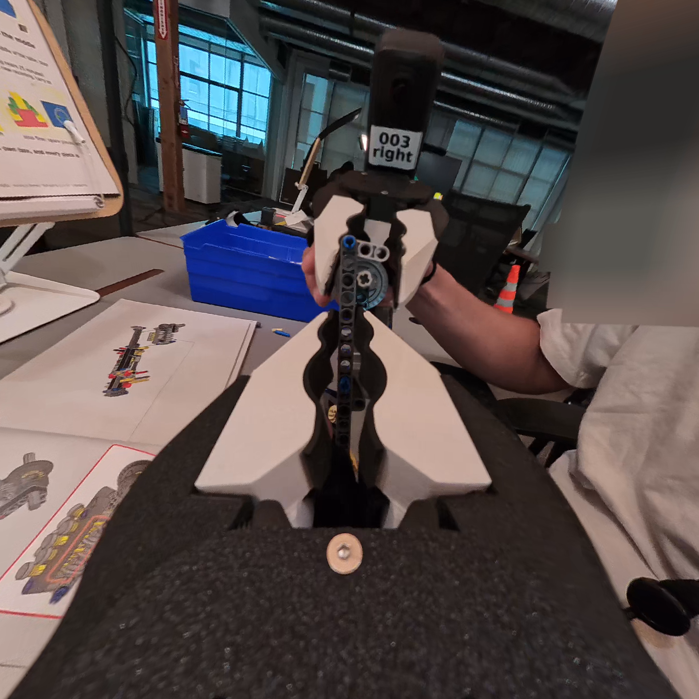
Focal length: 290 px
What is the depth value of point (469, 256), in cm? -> about 125.0 cm
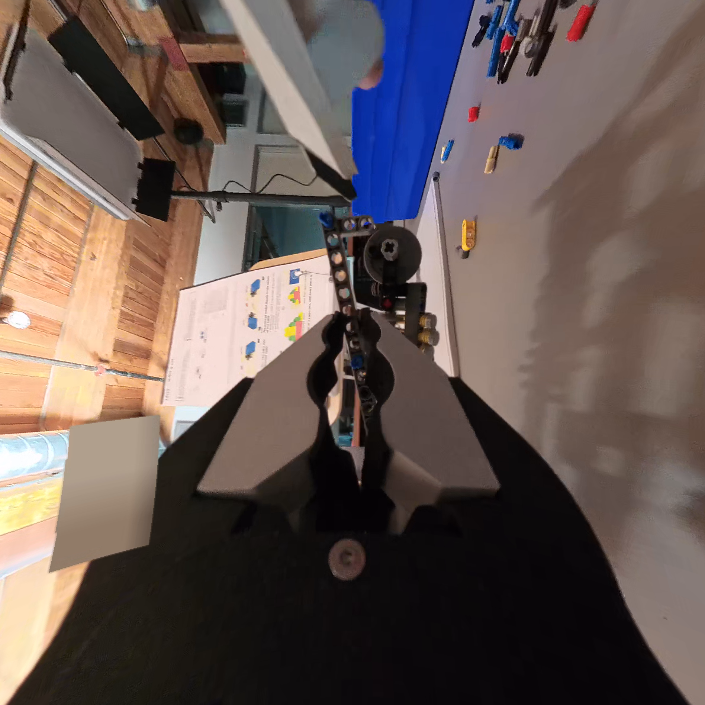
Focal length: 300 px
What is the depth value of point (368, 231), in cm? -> about 13.7 cm
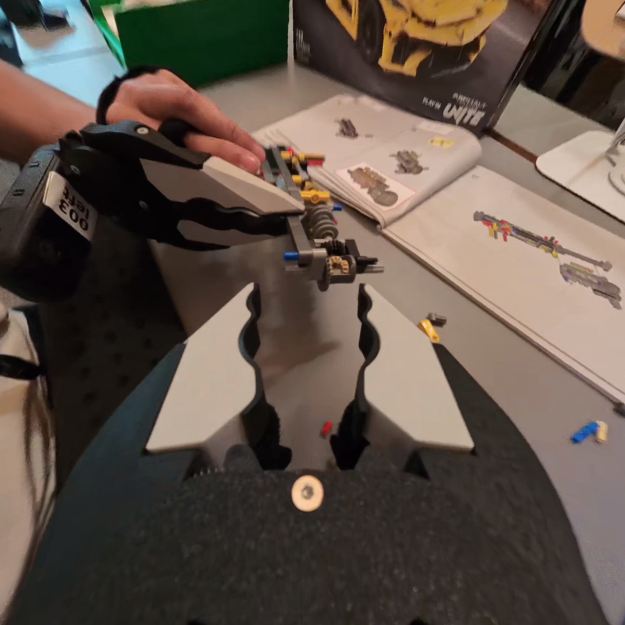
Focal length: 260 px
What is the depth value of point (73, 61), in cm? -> about 50.6 cm
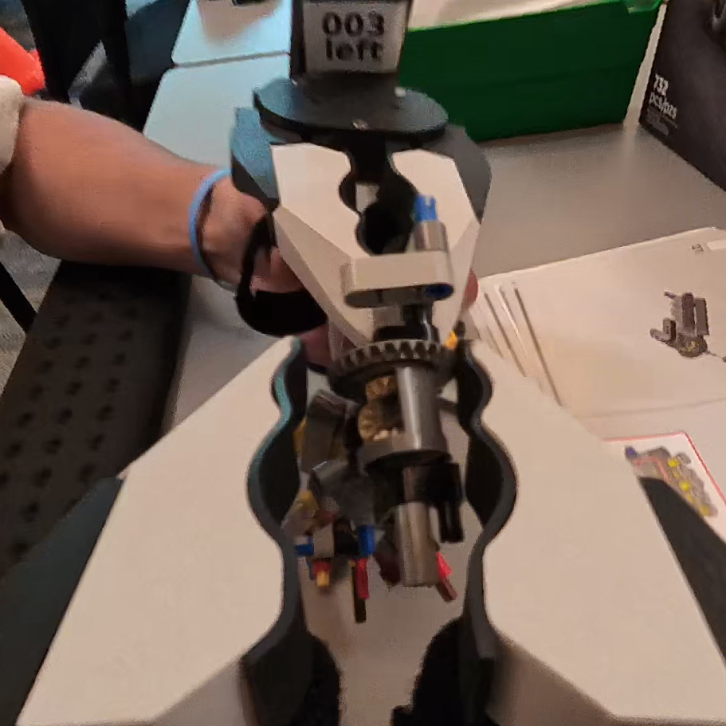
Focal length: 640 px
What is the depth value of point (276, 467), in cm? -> about 10.2 cm
